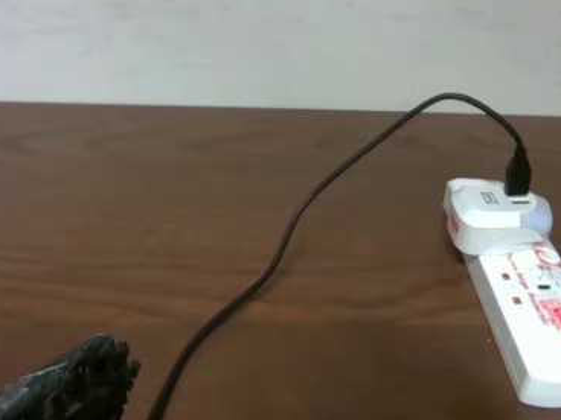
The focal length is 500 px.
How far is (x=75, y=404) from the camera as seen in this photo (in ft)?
0.29

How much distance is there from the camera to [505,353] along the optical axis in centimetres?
28.7

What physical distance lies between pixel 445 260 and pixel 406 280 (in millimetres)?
41

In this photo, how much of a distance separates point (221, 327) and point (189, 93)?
376 mm

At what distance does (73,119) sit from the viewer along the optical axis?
1.984ft

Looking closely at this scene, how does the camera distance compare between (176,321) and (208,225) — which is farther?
(208,225)

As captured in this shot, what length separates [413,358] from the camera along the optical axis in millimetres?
298

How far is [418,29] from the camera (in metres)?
0.55

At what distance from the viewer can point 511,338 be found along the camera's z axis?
0.911 feet

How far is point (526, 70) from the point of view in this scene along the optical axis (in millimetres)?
567

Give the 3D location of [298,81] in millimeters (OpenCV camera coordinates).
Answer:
(23, -158, 603)

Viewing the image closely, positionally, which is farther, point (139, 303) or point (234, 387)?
point (139, 303)

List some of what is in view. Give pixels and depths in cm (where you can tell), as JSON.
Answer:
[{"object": "cable", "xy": [304, 207]}, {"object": "socket", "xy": [529, 306], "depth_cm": 29.2}]

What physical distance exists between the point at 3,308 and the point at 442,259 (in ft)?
1.00

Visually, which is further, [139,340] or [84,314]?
[84,314]

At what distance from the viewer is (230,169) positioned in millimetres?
498

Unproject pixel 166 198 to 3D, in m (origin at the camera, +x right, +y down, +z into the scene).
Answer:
(-0.099, -0.011, 0.459)

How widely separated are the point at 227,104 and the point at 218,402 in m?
0.42
